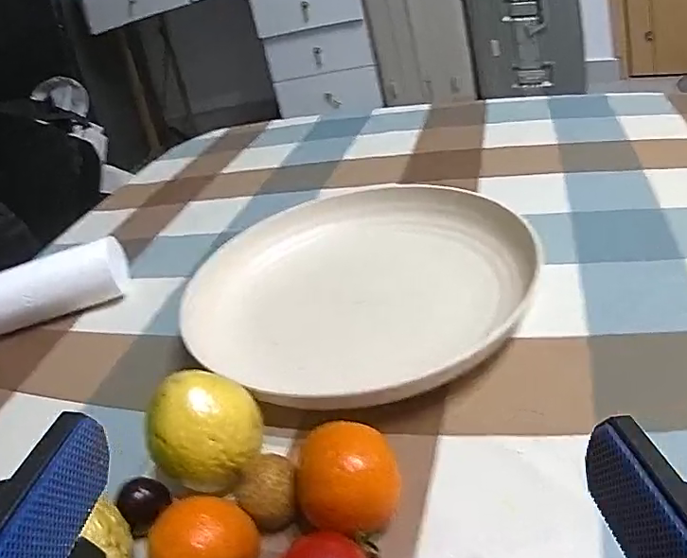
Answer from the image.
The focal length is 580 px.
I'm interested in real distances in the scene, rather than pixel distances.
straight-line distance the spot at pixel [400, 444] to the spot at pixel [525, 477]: 57mm
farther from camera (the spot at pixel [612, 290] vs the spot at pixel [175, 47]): The spot at pixel [175, 47]
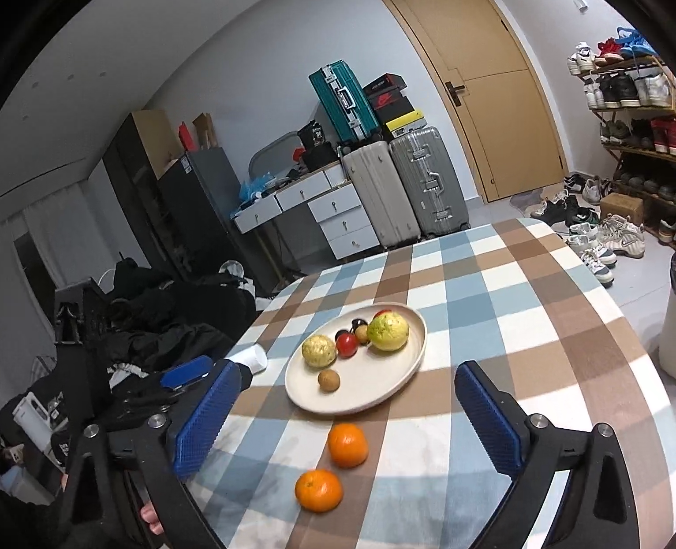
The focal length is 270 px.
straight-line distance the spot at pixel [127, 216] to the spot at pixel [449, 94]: 3646mm
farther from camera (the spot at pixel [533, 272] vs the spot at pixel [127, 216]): The spot at pixel [127, 216]
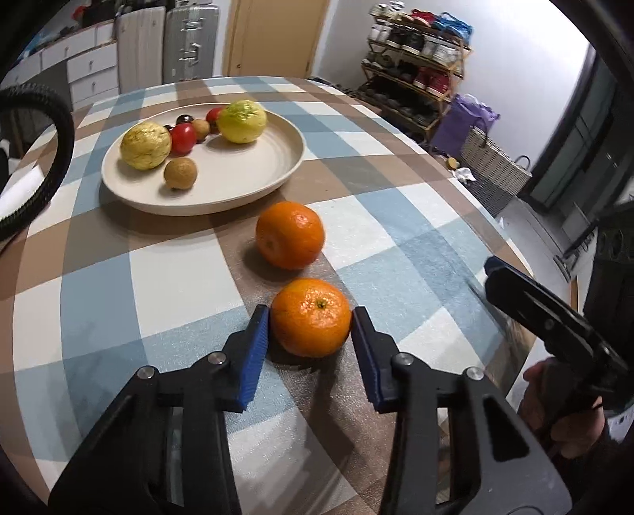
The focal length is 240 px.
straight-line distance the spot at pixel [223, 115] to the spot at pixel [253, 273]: 189mm
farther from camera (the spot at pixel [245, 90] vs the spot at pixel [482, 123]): The spot at pixel [482, 123]
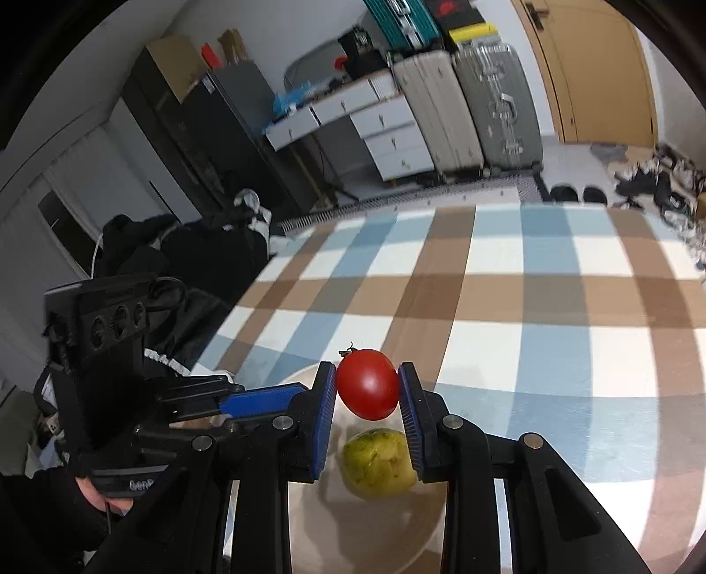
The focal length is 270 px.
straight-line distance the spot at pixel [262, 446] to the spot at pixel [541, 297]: 258mm
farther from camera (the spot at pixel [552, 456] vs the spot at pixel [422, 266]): The spot at pixel [422, 266]
